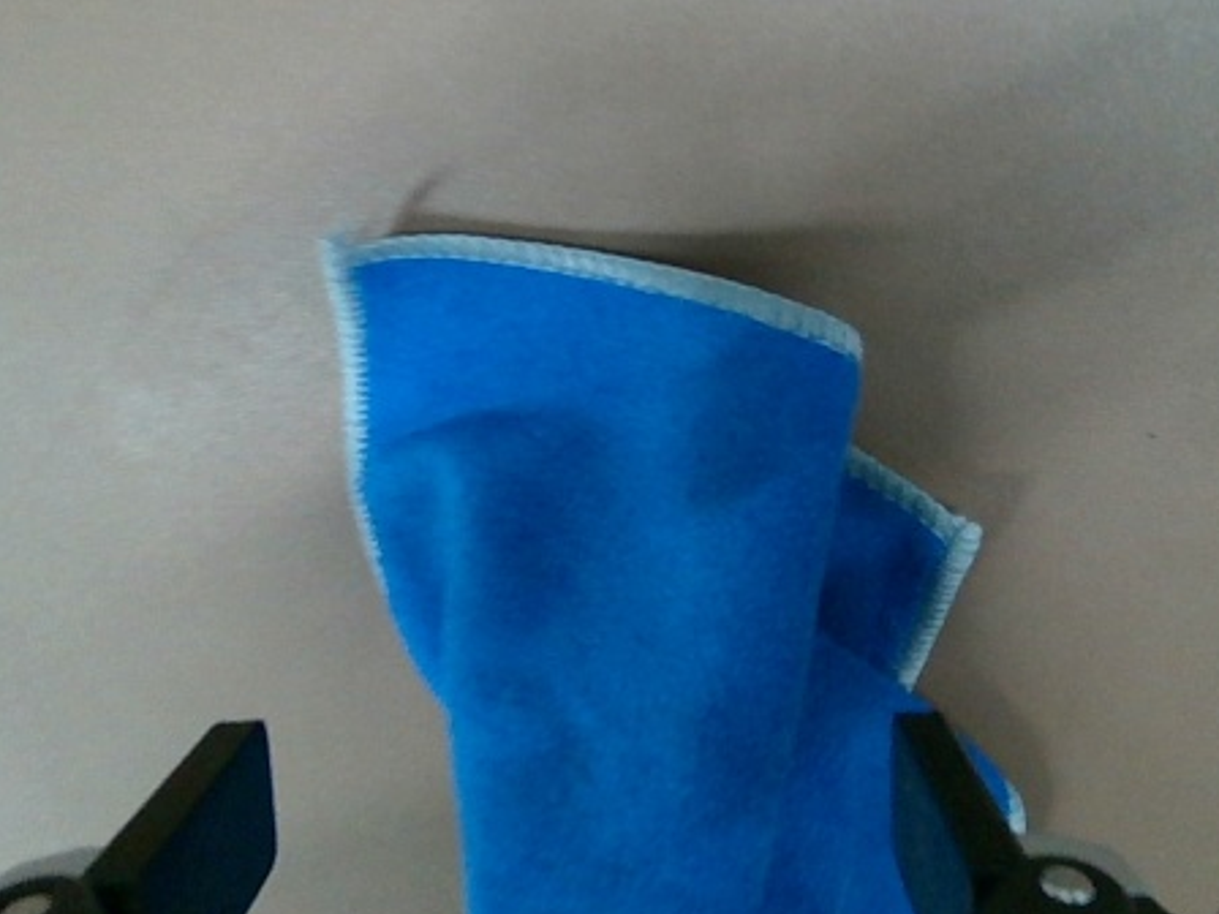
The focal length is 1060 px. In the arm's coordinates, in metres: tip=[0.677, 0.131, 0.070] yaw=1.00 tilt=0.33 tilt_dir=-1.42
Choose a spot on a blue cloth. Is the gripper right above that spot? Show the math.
Blue cloth: at (670, 602)
Going straight down, the gripper lands at: (646, 599)
Error right in the picture ≈ 0.005 m
Error up in the picture ≈ 0.000 m
Picture right, in the arm's axes = (cos(yaw), sin(yaw)) = (cos(1.00), sin(1.00)) = (0.540, 0.841)
Picture up, in the arm's axes = (-sin(yaw), cos(yaw)) = (-0.841, 0.540)
Move = error right × picture right + error up × picture up = 0.005 × (0.540, 0.841) + 0.000 × (-0.841, 0.540) = (0.003, 0.004) m
Goal = tip + move = (0.677, 0.131) + (0.003, 0.004) = (0.680, 0.135) m
Distance to move = √(0.003² + 0.004²) = 0.005 m
Lined up (within 0.02 m)? 0.005 < 0.02, so yes
